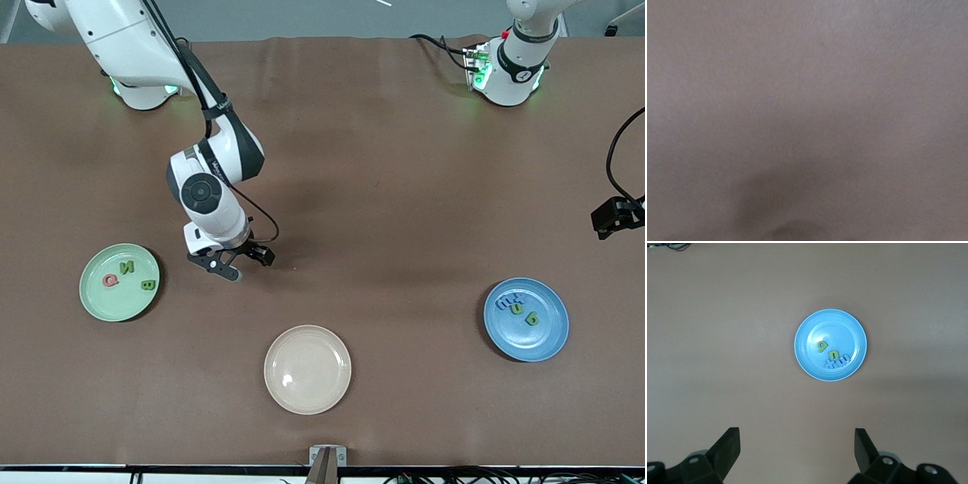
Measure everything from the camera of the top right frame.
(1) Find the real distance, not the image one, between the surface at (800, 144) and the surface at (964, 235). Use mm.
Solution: About 91 millimeters, straight-line.
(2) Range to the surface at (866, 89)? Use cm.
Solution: Estimated at 17.6 centimeters.
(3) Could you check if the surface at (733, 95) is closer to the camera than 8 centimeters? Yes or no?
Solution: No.
